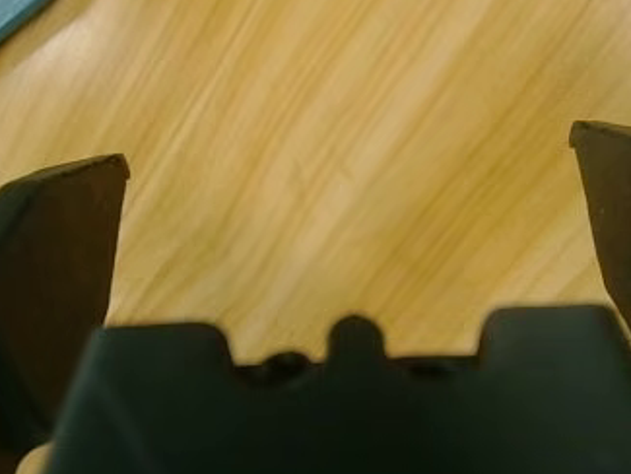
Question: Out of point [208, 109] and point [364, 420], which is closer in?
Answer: point [364, 420]

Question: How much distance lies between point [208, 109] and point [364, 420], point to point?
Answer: about 25.0 centimetres

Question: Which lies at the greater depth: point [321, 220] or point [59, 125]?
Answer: point [59, 125]

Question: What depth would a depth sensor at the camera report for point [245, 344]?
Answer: about 29.5 centimetres

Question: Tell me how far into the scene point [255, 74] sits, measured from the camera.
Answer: about 27.0 centimetres

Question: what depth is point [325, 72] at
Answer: about 25.8 centimetres

